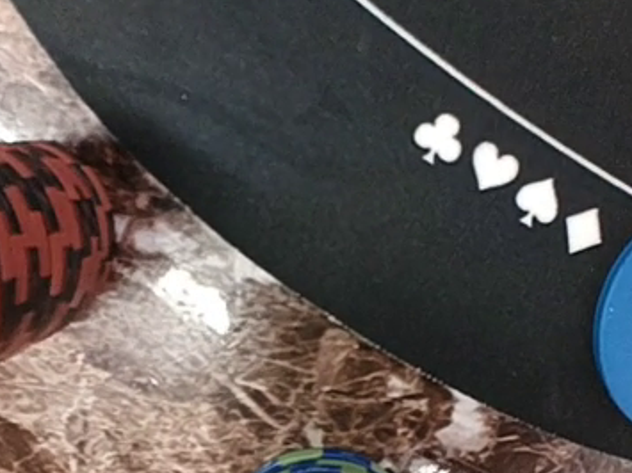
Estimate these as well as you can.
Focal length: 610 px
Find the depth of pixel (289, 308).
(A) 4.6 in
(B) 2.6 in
(A) 4.6 in

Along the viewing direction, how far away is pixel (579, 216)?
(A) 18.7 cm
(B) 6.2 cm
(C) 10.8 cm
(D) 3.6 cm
(C) 10.8 cm

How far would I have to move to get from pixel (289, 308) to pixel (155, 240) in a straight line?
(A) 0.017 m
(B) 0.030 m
(B) 0.030 m

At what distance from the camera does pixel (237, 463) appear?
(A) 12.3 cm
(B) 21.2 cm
(A) 12.3 cm

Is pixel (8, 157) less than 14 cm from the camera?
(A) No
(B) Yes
(B) Yes

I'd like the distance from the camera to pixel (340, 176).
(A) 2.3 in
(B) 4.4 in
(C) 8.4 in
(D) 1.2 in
(B) 4.4 in

